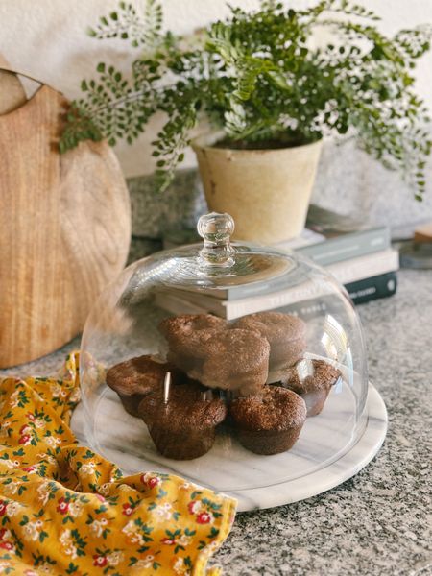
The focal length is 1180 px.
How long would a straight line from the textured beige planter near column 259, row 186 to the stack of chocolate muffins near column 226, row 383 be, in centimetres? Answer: roughly 38.6 centimetres
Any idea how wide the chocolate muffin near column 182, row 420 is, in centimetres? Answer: About 7.2 centimetres.
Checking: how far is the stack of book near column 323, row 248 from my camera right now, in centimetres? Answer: I'd estimate 143.6 centimetres.
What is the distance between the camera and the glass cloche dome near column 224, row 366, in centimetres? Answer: 106.4 centimetres or so.
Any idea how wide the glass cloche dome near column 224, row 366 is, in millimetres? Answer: I'd put it at 264 millimetres.
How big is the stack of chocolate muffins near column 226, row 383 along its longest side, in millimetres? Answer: That's around 202 millimetres.
